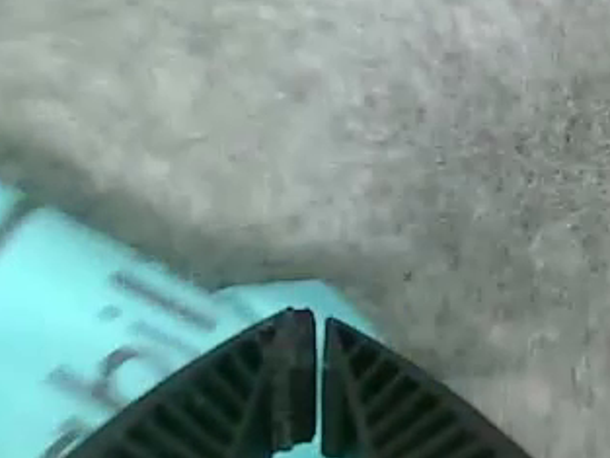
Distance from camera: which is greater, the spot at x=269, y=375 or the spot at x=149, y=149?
The spot at x=149, y=149 is further.
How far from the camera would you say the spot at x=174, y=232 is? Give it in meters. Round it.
It's roughly 0.17 metres from the lens.
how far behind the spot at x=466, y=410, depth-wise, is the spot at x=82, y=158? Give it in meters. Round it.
Estimated 0.05 metres.
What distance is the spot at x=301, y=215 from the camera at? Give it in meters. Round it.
Maybe 0.17 metres.
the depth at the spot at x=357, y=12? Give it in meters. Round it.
0.16 metres from the camera.
